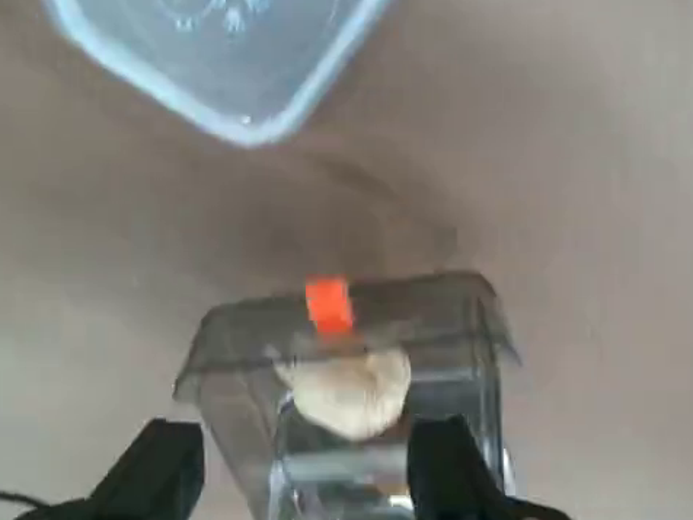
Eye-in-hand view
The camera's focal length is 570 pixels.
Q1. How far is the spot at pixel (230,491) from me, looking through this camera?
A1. 0.416 m.

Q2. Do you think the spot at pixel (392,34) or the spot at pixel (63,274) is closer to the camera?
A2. The spot at pixel (392,34).

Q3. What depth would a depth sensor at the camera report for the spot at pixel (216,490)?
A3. 0.416 m.

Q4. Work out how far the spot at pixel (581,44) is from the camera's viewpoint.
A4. 0.227 m.

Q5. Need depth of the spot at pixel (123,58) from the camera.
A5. 0.235 m.

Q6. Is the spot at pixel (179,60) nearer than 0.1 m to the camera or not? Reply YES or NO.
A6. NO.

